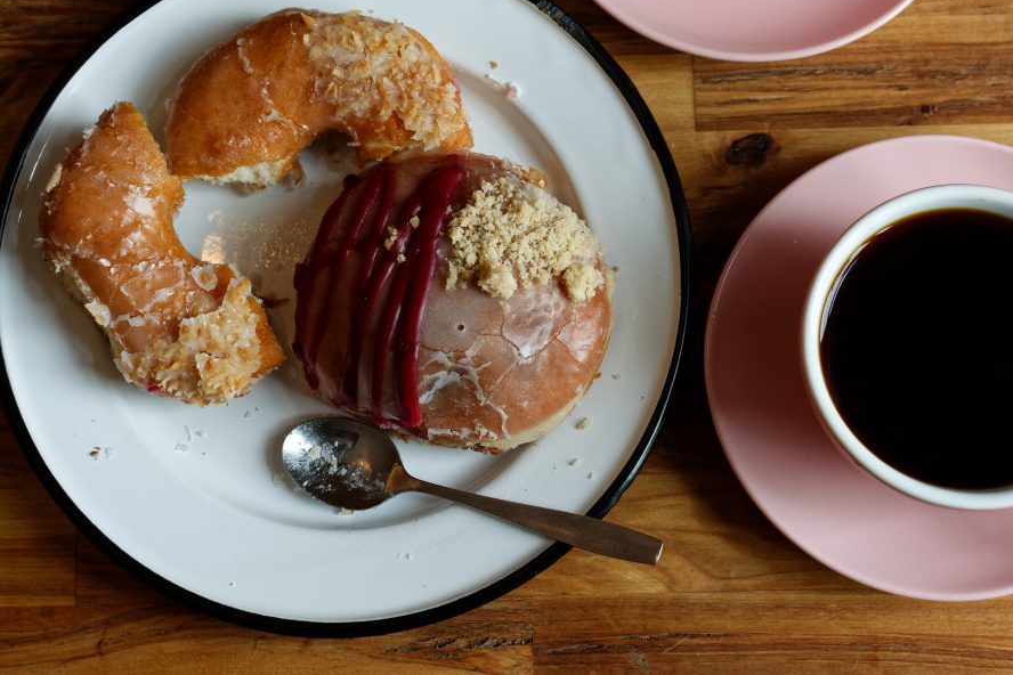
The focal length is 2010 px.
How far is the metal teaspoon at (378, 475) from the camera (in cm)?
68.9
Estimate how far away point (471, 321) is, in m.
0.660
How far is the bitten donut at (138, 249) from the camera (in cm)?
67.0
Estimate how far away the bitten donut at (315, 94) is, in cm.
67.6
